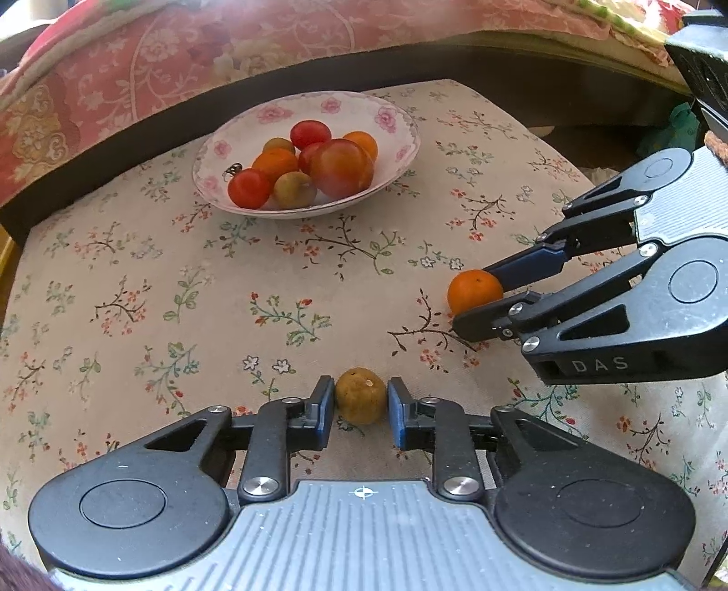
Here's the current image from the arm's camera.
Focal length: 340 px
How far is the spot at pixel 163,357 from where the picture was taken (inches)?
Around 7.1 inches.
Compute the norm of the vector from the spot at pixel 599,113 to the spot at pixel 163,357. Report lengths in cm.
About 84.3 centimeters, straight-line.
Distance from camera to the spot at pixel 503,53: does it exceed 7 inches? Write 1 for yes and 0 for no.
1
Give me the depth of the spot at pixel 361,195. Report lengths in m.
The camera is 0.198 meters from the spot at pixel 361,195.
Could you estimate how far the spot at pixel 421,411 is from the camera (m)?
The camera is 0.111 meters from the spot at pixel 421,411.
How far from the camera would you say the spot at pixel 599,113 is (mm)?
Approximately 512 millimeters.
